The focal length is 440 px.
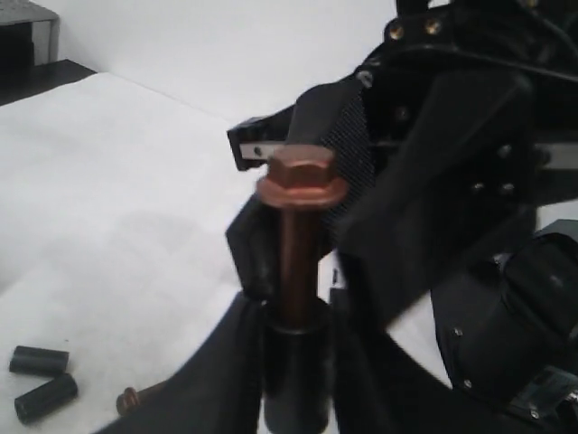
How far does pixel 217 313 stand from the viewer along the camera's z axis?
0.411 meters

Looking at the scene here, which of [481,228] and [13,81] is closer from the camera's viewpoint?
[481,228]

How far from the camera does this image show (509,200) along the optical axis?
13.0 cm

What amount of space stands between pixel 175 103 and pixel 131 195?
0.281m

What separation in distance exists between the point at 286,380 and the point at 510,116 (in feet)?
0.288

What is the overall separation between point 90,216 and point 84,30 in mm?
375

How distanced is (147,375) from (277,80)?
0.439m

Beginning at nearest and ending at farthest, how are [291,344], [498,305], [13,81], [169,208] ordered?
1. [291,344]
2. [498,305]
3. [169,208]
4. [13,81]

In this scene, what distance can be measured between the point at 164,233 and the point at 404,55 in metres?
0.381

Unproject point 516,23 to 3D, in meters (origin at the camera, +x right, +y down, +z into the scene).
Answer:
(0.074, -0.057, 0.148)

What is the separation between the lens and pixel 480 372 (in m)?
0.444

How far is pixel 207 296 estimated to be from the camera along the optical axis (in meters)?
0.425

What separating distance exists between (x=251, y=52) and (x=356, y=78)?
51.8cm

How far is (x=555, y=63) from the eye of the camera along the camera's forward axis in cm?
13.9

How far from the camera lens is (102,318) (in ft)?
1.203

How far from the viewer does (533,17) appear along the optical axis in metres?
0.145

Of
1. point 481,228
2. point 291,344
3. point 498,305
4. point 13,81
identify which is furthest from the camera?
point 13,81

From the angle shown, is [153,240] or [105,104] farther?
[105,104]

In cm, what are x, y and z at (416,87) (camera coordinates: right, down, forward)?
(4.5, -3.9, 15.8)

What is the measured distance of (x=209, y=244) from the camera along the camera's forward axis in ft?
1.602

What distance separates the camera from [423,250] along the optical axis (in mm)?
109

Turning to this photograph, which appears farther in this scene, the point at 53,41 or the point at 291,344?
the point at 53,41

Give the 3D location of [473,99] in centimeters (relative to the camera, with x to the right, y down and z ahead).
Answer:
(5.0, -2.6, 12.2)
